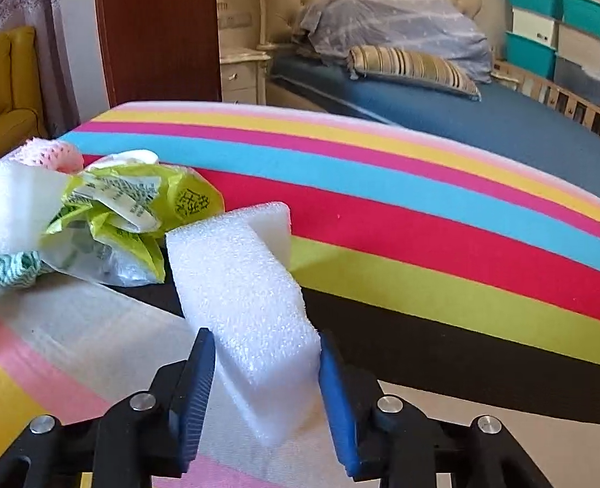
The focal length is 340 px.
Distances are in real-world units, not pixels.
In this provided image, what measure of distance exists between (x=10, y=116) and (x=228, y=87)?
1.10m

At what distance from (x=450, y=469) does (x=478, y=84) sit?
2.12 m

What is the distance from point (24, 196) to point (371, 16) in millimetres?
1789

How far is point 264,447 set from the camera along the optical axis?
122mm

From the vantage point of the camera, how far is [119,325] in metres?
0.16

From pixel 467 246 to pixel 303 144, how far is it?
0.20 m

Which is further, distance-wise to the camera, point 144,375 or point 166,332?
point 166,332

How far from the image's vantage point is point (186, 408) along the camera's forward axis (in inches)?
2.88

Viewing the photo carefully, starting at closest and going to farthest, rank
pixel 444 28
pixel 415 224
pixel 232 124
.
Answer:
pixel 415 224 < pixel 232 124 < pixel 444 28

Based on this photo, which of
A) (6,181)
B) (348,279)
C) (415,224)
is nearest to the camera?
(6,181)

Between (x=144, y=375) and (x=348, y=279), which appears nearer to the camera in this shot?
(x=144, y=375)

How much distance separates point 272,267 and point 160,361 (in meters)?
0.08

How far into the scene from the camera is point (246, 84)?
5.453ft

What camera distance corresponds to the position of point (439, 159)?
0.35 m

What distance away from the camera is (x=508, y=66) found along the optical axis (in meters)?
2.56

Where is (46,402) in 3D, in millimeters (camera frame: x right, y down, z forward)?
(-126, 80, 121)

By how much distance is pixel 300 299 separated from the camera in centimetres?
12.2

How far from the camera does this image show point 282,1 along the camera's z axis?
1.56 metres

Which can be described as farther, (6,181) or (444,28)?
(444,28)

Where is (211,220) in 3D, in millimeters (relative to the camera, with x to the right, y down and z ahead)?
(-40, -11, 150)

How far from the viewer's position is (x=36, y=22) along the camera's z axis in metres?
0.98

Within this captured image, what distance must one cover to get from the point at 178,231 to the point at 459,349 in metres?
0.16

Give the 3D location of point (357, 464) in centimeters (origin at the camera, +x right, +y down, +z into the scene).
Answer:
(1.4, 4.9, 6.4)
